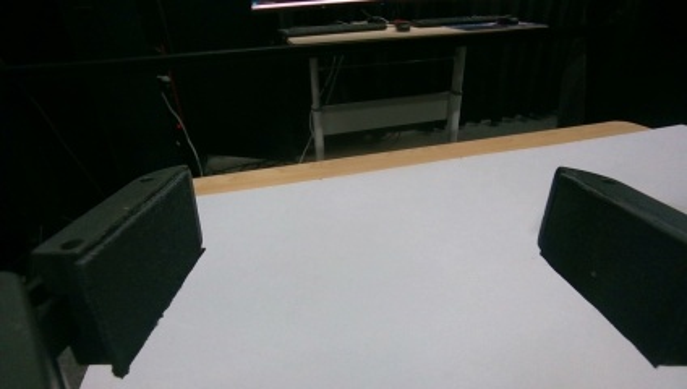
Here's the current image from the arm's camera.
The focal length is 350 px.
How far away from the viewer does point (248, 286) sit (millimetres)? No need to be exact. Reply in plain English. Measured from the camera, point (248, 286) is 302 millimeters away.
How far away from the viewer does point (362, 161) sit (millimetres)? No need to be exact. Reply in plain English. Measured from the camera, point (362, 161) is 569 millimeters away.
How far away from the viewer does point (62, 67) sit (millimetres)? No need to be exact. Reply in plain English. Measured from the camera, point (62, 67) is 981 millimeters away.
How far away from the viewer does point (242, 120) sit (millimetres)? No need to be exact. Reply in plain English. Measured from the camera, point (242, 120) is 2055 millimeters away.
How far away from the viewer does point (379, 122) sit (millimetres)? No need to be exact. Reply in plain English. Measured from the camera, point (379, 122) is 1806 millimeters away.
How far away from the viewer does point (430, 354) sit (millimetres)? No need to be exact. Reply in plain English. Measured from the camera, point (430, 354) is 235 millimeters away.
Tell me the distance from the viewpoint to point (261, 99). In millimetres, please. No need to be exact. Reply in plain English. From where the picture was taken, point (261, 99) is about 1971 millimeters away.
